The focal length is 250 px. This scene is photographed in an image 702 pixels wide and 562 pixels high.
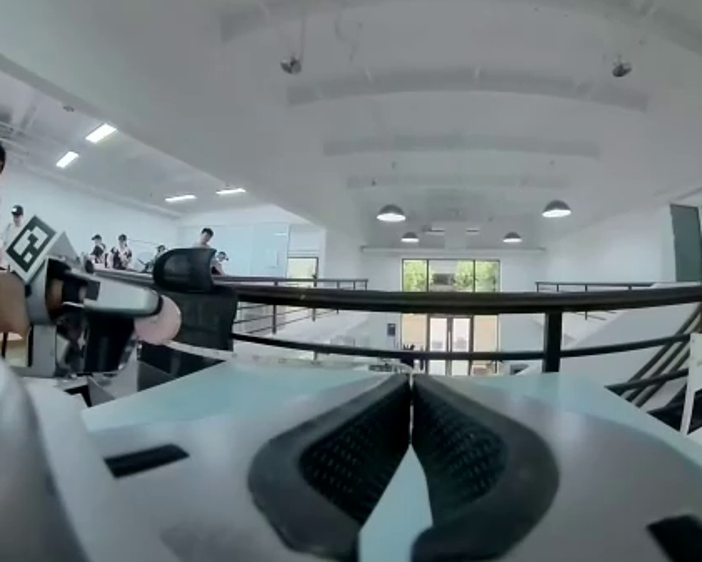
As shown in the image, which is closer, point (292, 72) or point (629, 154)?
point (292, 72)

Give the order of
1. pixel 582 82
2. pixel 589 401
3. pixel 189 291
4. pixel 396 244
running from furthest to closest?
pixel 396 244, pixel 582 82, pixel 189 291, pixel 589 401

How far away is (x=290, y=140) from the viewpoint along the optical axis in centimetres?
397.1

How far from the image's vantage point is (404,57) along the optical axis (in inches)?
91.53

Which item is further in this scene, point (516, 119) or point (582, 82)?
point (516, 119)

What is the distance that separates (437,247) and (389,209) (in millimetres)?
3002

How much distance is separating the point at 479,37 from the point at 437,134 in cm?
209.6

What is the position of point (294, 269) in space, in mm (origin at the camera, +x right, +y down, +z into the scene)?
(-1365, -267, 6189)

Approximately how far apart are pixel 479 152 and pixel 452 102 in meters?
1.352

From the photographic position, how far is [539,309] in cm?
73.4

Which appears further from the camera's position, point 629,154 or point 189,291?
point 629,154

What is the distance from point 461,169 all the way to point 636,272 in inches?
159.12

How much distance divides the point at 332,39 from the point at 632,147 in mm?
5080

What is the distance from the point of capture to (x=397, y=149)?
4.175m

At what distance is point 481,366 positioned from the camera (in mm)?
7415

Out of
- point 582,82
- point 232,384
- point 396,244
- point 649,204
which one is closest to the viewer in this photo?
point 232,384

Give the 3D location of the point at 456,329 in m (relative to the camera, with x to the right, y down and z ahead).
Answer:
(3.383, 1.676, 7.790)

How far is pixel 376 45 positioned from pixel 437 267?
18.388 feet

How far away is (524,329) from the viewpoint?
6.337 metres

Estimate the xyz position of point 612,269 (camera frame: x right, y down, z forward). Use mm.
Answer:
(4948, -54, 3199)

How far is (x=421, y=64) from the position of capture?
238.0 centimetres

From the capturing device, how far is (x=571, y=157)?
3.222 m

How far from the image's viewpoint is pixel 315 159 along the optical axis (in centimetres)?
465.4
